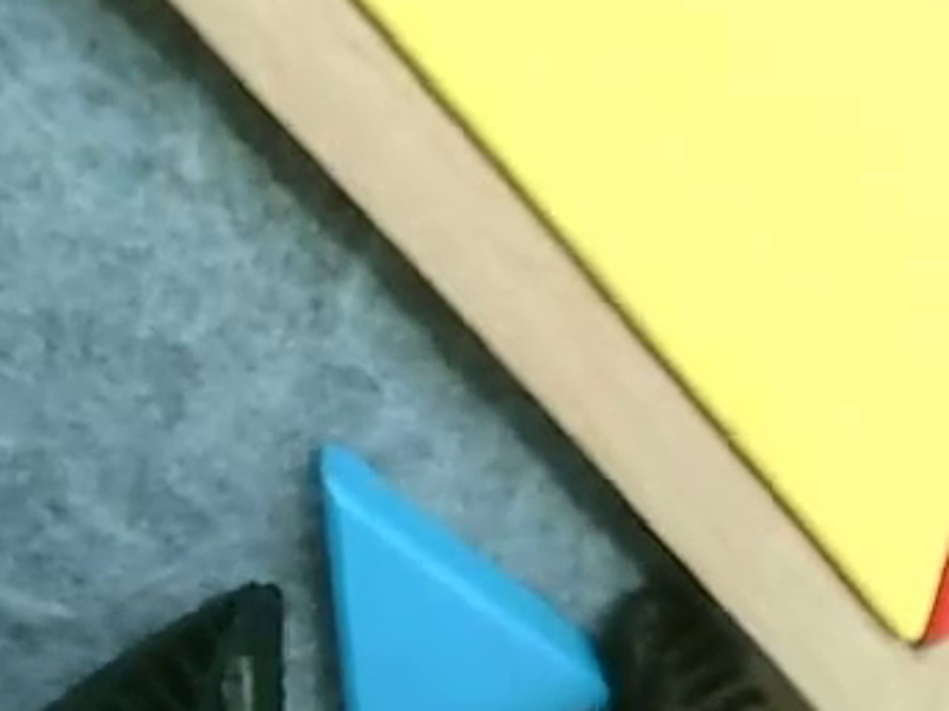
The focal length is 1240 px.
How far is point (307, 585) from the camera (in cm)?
11.7
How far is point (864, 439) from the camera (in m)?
0.099
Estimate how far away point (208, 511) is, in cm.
11.4
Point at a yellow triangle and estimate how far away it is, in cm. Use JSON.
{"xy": [757, 17], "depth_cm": 8.7}
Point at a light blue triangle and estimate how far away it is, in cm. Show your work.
Position in the image: (470, 679)
Opposite edges: (343, 672), (590, 647)
Apparent size = √((590 − 343)² + (672 − 647)²) = 248 px
True size ≈ 2.2 cm
Distance = focal length × true size / apparent size = 1240 × 2.2 / 248 = 11.0 cm
